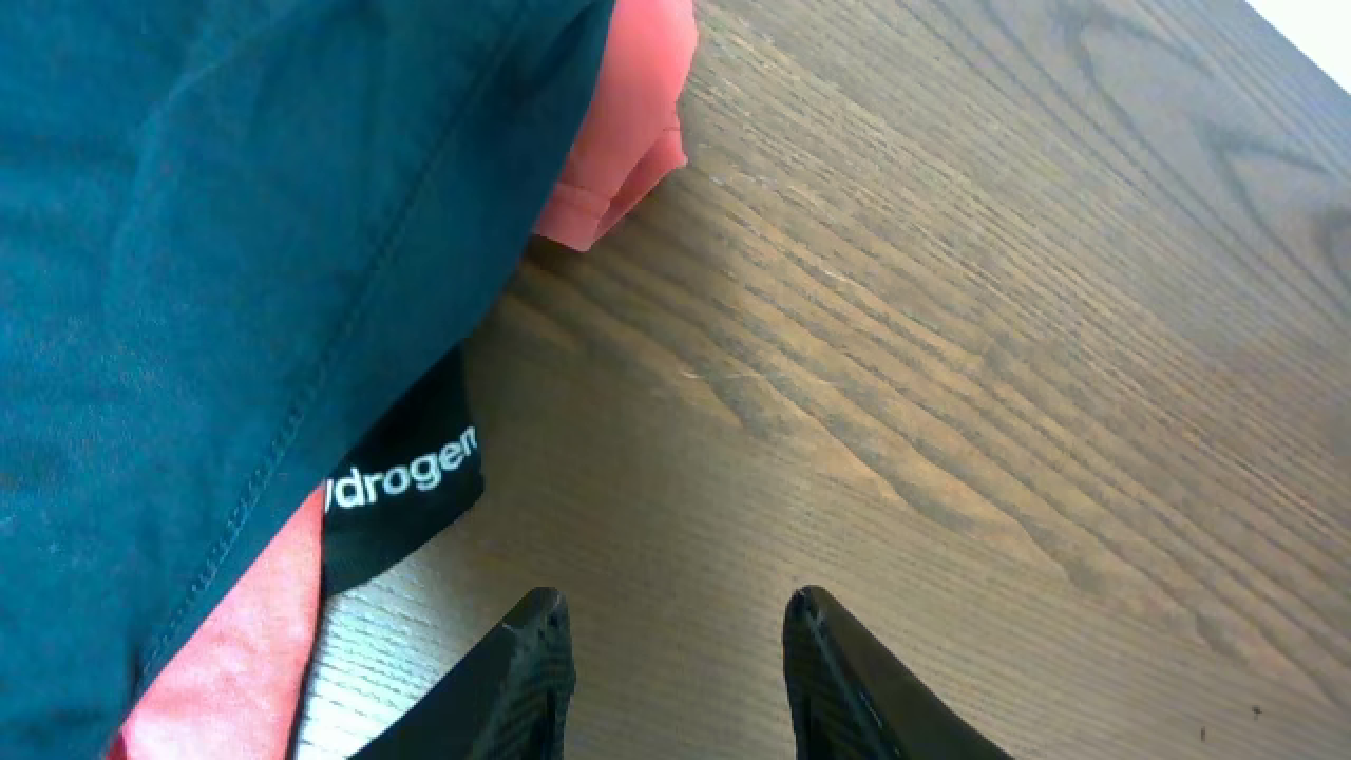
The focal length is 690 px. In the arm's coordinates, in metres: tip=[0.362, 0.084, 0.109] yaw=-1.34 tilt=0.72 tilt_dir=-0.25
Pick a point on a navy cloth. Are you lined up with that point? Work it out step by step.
Navy cloth: at (283, 157)
Where the gripper would land if lowered vertically: (527, 554)
Error right in the picture ≈ -0.067 m
Error up in the picture ≈ 0.092 m
Picture right, in the arm's axes = (cos(yaw), sin(yaw)) = (cos(-1.34), sin(-1.34)) = (0.229, -0.973)
Picture up, in the arm's axes = (-sin(yaw), cos(yaw)) = (0.973, 0.229)
Move = error right * picture right + error up * picture up = -0.067 * (0.229, -0.973) + 0.092 * (0.973, 0.229) = (0.074, 0.086) m
New position = tip + move = (0.362, 0.084) + (0.074, 0.086) = (0.436, 0.170) m
Distance to move = sqrt(0.074^2 + 0.086^2) = 0.113 m
Lined up (within 0.02 m)? 0.113 >= 0.02, so no
